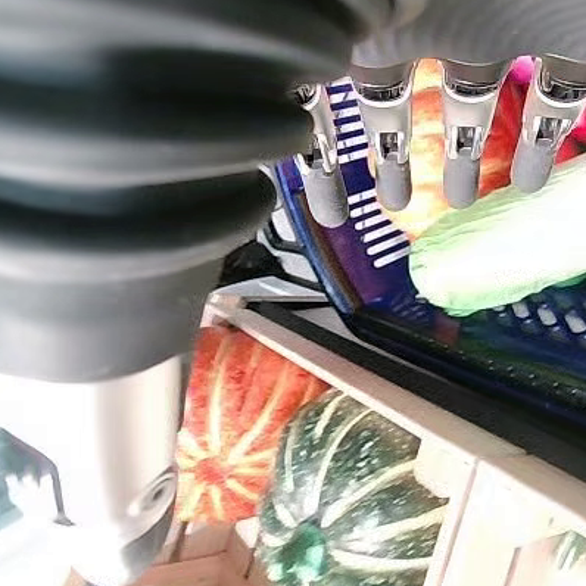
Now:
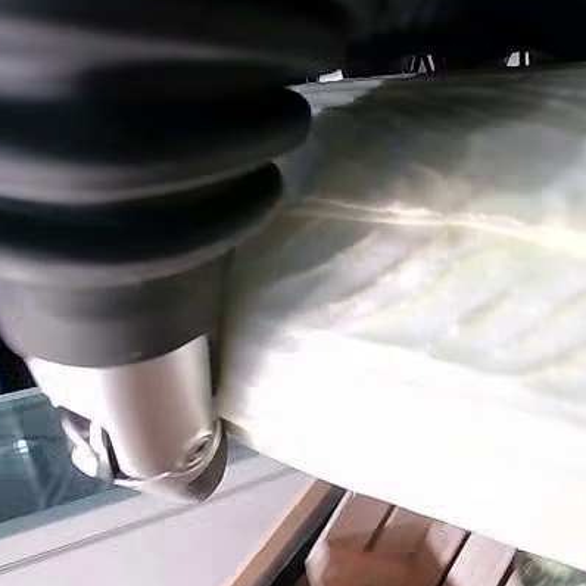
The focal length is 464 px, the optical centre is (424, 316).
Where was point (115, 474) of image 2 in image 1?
on the gripper
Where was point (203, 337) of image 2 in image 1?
on the gripper
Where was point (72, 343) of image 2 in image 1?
on the gripper
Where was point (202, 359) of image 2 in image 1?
on the gripper
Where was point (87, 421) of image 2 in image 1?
on the gripper
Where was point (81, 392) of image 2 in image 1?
on the gripper
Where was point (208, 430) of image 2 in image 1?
on the gripper
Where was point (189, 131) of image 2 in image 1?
on the gripper
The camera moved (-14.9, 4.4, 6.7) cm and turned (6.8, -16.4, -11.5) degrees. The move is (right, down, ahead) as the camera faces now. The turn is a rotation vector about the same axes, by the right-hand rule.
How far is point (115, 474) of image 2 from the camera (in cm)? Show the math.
Match in image 1: it moves with the camera, so can't triangulate
Depth ≈ 8.9 cm
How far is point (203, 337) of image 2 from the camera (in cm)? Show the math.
Match in image 1: it moves with the camera, so can't triangulate
Depth ≈ 7.1 cm
